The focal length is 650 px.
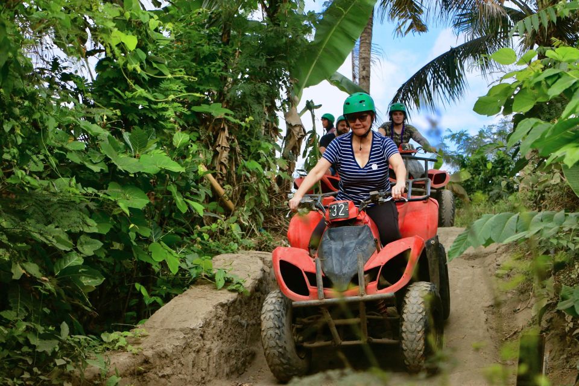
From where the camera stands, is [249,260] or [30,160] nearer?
[30,160]

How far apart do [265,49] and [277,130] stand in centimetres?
109

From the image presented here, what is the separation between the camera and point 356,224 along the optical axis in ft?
16.6

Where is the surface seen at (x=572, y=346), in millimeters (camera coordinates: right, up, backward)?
(2136, -1160, -4891)

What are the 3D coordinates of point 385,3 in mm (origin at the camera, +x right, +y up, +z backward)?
(2876, 5671, -19344)

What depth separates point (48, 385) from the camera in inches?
156

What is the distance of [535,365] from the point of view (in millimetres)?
1761

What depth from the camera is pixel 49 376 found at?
13.0 feet

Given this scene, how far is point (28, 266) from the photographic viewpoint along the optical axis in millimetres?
4008

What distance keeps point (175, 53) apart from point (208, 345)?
3.67 meters

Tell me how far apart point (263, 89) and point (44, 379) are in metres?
5.04

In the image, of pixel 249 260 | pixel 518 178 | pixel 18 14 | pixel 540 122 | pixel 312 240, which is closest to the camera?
pixel 540 122

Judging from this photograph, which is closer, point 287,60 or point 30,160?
point 30,160

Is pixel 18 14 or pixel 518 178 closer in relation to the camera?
pixel 18 14

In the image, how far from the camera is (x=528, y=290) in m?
6.49

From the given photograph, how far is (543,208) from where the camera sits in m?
6.75

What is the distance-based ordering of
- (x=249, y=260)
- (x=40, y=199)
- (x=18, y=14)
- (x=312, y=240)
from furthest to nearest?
(x=249, y=260), (x=312, y=240), (x=40, y=199), (x=18, y=14)

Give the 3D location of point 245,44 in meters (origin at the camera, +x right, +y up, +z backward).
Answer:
(-0.56, 1.91, -8.34)

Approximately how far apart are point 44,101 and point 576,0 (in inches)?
124

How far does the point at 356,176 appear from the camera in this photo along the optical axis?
543 centimetres

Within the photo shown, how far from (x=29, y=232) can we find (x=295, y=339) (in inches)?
83.5

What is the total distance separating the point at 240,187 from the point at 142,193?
2.96m

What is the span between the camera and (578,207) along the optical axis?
19.4ft
